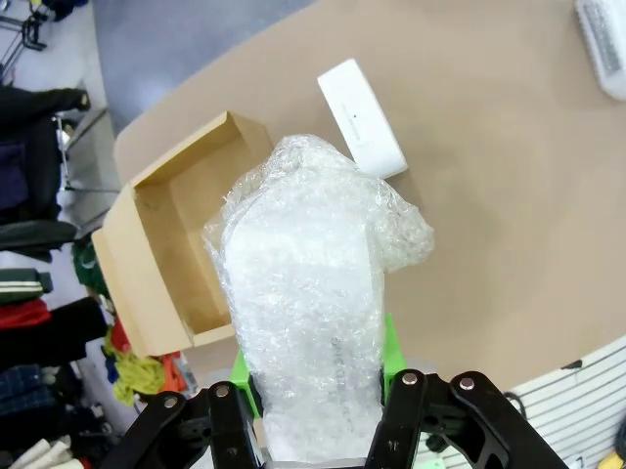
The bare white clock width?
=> ~49 mm
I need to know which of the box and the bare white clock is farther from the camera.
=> The box
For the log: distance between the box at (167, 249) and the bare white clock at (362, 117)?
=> ~316 mm
